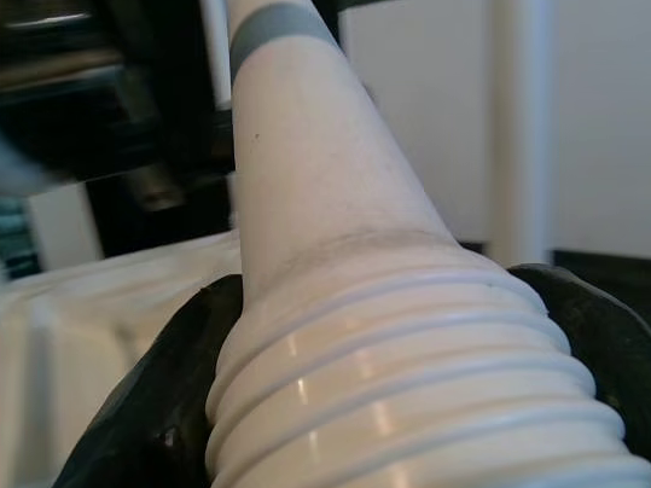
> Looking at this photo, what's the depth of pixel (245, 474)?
Maybe 2.4 inches.
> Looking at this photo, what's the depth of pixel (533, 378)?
Maybe 2.4 inches.
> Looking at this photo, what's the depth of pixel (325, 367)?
Maybe 2.4 inches.
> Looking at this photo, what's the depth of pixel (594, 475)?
Maybe 2.2 inches.
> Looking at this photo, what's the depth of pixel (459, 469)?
Maybe 2.1 inches.
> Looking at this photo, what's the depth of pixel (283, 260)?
Maybe 2.6 inches.
